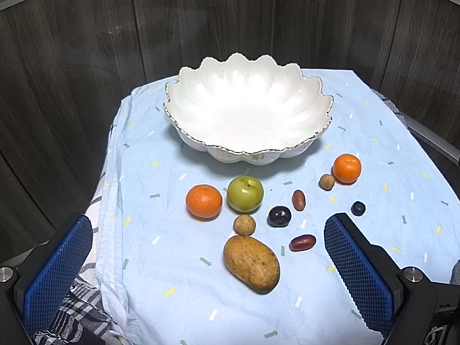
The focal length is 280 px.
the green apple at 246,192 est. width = 0.046 meters.
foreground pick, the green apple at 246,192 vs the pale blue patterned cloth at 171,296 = The pale blue patterned cloth.
